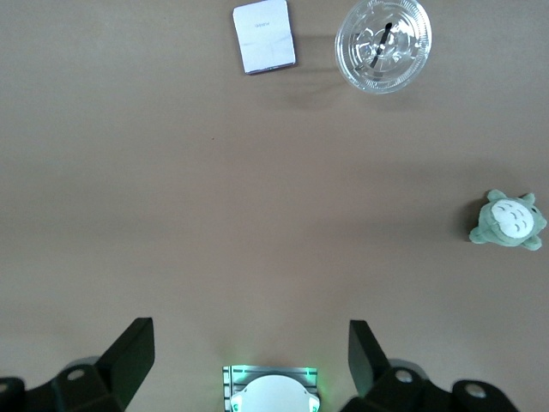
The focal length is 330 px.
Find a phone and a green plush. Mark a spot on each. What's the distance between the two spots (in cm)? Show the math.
Phone: at (264, 35), depth ≈ 46.2 cm
Green plush: at (508, 221), depth ≈ 49.8 cm
Difference in the image plane ≈ 45.1 cm
Depth difference = 49.8 − 46.2 = 3.6 cm
Distance = √(difference in the image plane² + depth difference²) = √(45.1² + 3.6²) = 45.2 cm
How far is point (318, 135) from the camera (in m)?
0.52
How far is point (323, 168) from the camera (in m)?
0.54
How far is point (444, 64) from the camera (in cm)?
47.9
